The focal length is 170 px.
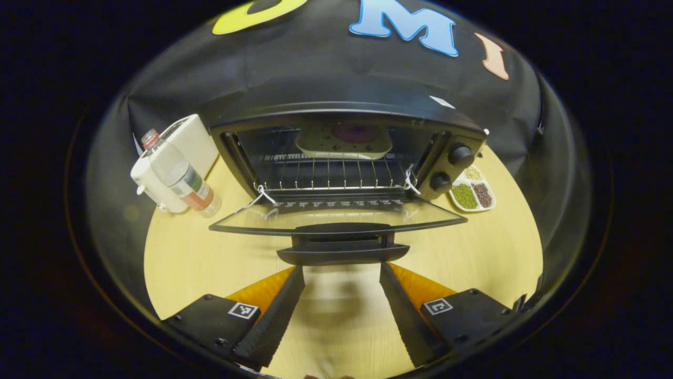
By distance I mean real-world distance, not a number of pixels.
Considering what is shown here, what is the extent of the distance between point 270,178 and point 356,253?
0.209 meters

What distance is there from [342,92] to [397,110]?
73 millimetres

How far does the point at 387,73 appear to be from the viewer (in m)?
0.362

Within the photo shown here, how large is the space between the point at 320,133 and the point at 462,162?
22.9 cm

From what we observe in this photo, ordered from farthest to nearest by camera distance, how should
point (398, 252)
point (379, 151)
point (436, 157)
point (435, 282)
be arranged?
point (379, 151) > point (436, 157) > point (398, 252) > point (435, 282)

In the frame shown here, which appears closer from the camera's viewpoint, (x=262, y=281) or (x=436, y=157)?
(x=262, y=281)

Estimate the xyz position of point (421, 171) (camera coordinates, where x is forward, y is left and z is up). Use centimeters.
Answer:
(21.3, -11.9, 3.5)

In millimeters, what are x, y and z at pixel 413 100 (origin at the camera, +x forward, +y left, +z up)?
(160, -93, 130)

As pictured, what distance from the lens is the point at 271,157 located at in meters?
0.278

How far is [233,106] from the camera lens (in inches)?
6.19

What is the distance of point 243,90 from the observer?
36.9 cm

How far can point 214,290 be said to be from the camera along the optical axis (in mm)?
174

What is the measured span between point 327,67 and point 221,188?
0.456 m

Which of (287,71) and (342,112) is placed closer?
(342,112)

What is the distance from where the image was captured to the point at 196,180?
22.0 cm

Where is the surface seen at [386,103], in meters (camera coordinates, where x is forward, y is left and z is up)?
(0.145, -0.051, 0.105)

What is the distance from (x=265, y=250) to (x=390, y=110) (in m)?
0.264

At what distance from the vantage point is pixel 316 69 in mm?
350

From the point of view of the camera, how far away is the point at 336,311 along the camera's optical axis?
0.573 ft

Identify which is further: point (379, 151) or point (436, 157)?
point (379, 151)

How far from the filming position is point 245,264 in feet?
0.694

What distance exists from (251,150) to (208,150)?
0.264 m

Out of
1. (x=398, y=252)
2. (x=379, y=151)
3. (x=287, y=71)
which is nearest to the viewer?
(x=398, y=252)
